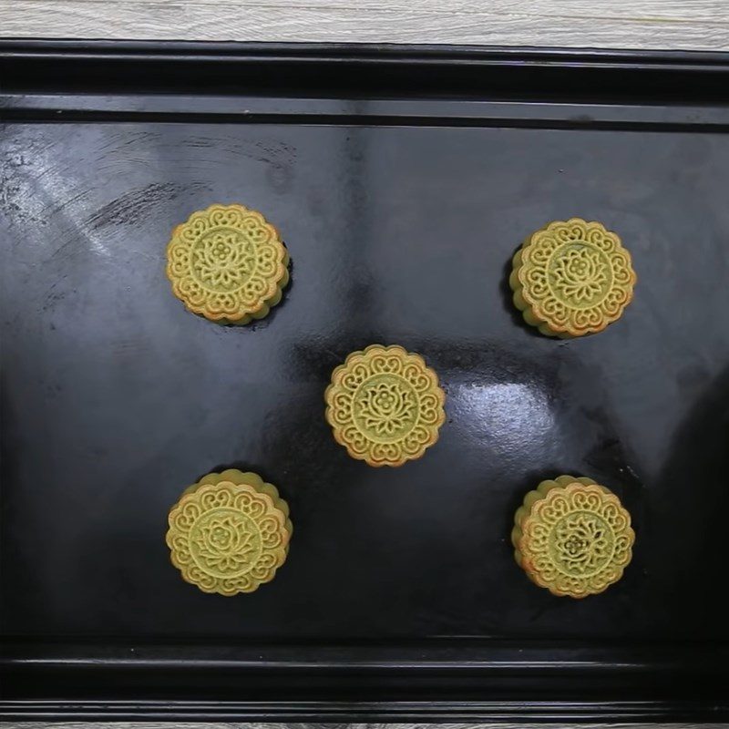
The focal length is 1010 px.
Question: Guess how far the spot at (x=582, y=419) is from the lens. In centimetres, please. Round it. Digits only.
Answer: 55

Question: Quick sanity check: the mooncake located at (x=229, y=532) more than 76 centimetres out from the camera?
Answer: no

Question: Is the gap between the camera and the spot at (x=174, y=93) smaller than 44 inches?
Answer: yes

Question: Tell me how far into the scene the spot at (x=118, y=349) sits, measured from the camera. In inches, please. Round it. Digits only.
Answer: 22

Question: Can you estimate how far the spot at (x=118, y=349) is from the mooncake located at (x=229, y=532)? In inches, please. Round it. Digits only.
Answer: 5

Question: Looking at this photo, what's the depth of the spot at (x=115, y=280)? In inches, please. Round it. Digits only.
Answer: 22

